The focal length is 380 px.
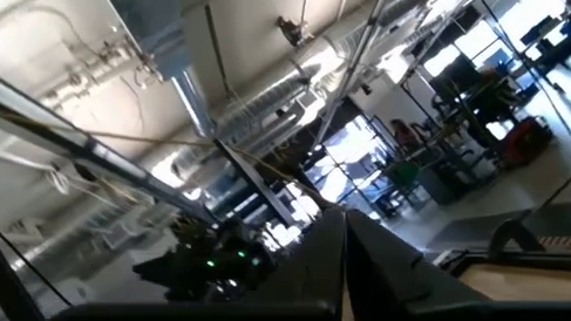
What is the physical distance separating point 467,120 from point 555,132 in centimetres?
95.1

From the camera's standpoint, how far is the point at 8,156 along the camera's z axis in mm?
3121

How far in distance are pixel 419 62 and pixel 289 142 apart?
7.000 ft

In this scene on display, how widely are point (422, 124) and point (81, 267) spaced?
4.703 meters

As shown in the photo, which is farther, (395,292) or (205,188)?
(205,188)

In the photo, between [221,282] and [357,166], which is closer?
[221,282]

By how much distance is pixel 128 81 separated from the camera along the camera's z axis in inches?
127.27

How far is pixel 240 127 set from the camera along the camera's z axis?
192.59 inches

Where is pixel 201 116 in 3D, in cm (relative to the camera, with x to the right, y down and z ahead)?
(-88.1, -46.4, 407.0)

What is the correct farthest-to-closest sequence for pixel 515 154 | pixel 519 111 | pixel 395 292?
pixel 519 111 → pixel 515 154 → pixel 395 292

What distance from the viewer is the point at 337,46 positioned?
4.762 meters

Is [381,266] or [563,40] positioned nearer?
[381,266]

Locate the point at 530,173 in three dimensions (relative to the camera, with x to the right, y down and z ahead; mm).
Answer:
(2502, 138, 3695)

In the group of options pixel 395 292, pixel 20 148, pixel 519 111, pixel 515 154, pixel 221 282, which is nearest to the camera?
pixel 395 292

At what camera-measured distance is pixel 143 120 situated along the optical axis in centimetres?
383.5

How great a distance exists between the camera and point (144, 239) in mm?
5048

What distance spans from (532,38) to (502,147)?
4.877 ft

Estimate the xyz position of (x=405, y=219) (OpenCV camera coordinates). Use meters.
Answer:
(1.665, 0.822, 5.177)

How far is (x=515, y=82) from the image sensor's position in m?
4.446

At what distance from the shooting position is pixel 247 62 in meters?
4.387

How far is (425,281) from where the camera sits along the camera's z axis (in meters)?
0.063

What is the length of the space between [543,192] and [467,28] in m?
2.794

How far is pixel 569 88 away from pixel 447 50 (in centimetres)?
153.6
